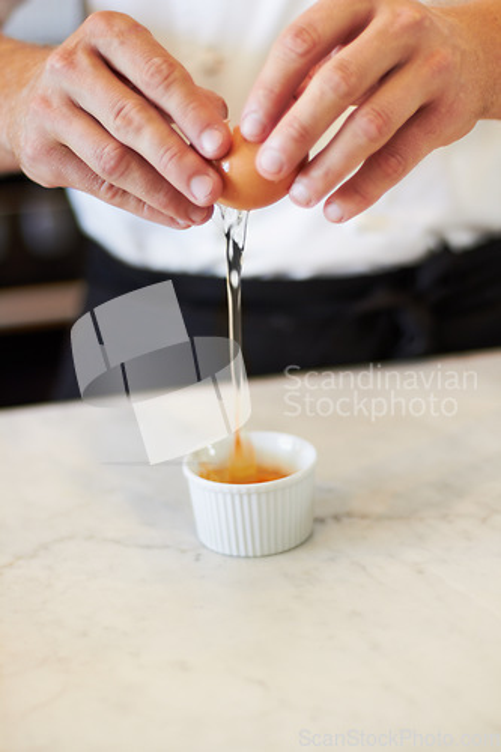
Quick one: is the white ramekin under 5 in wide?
Yes.
